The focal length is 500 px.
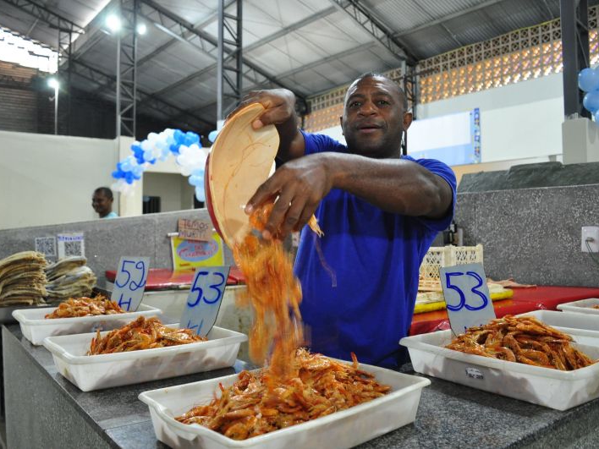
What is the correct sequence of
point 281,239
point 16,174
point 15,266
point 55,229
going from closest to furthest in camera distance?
point 281,239
point 15,266
point 55,229
point 16,174

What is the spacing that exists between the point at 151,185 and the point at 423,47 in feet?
30.2

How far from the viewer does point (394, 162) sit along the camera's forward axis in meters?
1.07

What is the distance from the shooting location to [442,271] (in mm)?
1408

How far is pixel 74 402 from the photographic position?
116 cm

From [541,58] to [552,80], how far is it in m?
0.61

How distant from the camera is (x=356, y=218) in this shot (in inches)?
59.3

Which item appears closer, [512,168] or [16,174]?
[512,168]

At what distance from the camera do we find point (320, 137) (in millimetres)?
1648

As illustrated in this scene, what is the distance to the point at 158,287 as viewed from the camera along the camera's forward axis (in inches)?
127

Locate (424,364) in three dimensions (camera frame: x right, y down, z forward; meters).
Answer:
(0.33, 0.37, 1.31)

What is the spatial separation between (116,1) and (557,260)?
473 inches

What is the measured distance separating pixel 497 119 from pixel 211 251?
6.23 meters

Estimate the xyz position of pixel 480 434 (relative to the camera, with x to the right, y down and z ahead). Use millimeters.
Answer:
(332, 386, 916)

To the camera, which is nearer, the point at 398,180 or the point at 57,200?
the point at 398,180

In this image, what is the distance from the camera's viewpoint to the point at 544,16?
8168mm

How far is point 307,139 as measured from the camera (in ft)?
5.12

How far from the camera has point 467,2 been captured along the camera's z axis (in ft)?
27.4

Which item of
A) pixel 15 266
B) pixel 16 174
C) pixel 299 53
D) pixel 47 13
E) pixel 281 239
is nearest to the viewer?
pixel 281 239

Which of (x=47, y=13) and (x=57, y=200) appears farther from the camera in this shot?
(x=47, y=13)

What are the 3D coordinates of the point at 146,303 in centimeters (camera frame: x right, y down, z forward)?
(-97, 50, 319)

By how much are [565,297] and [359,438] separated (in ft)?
6.48

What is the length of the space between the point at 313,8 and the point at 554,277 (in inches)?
315
